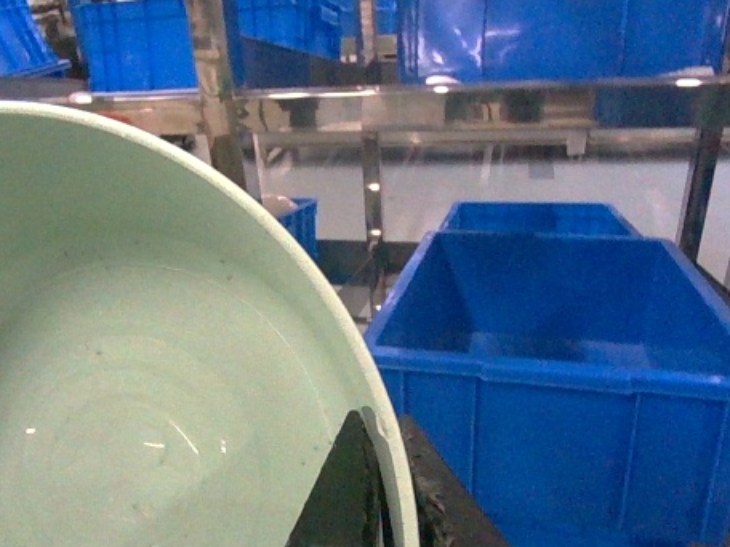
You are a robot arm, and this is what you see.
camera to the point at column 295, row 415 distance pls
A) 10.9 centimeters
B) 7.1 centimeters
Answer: A
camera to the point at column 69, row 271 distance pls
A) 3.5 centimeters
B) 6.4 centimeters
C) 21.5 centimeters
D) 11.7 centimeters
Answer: D
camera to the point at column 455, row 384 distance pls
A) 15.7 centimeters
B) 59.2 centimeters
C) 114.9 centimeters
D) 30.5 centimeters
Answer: B
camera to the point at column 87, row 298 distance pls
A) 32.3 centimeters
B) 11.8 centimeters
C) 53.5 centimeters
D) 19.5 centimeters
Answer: B
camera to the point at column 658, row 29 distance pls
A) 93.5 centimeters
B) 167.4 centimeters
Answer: A
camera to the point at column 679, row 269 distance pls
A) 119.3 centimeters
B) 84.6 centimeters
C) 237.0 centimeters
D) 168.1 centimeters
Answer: B
